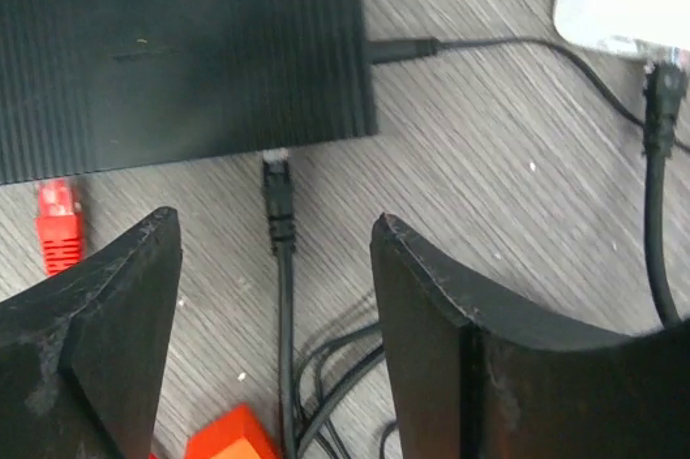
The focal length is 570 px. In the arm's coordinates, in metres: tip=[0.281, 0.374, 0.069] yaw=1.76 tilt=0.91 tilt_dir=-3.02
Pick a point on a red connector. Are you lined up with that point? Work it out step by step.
Red connector: at (60, 218)
Where the gripper would land if lowered vertically: (268, 216)
Gap right in the picture ~ -0.066 m
Gap up in the picture ~ -0.001 m
Picture right, in the arm's axes = (cos(yaw), sin(yaw)) = (cos(1.76), sin(1.76)) = (-0.188, 0.982)
Picture up, in the arm's axes = (-sin(yaw), cos(yaw)) = (-0.982, -0.188)
Move = gap right * picture right + gap up * picture up = -0.066 * (-0.188, 0.982) + (-0.001) * (-0.982, -0.188) = (0.013, -0.065) m
Target = tip + move = (0.281, 0.374) + (0.013, -0.065) = (0.294, 0.309) m
Length of the move = sqrt(0.013**2 + (-0.065)**2) = 0.066 m
Lined up (within 0.02 m)? 0.066 >= 0.02, so no
